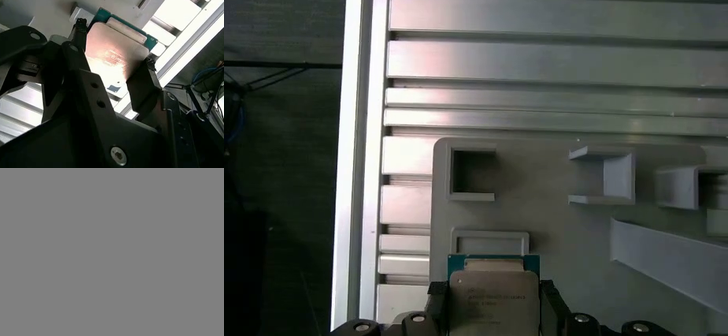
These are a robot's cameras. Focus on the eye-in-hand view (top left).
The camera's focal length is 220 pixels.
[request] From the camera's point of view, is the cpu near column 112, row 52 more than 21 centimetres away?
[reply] no
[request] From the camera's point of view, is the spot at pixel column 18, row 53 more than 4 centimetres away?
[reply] yes
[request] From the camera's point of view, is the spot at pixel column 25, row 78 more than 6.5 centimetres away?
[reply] yes
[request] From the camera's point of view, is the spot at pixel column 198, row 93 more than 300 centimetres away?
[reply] no
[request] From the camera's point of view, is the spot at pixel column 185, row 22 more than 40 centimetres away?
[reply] no
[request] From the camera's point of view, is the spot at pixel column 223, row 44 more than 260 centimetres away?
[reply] no
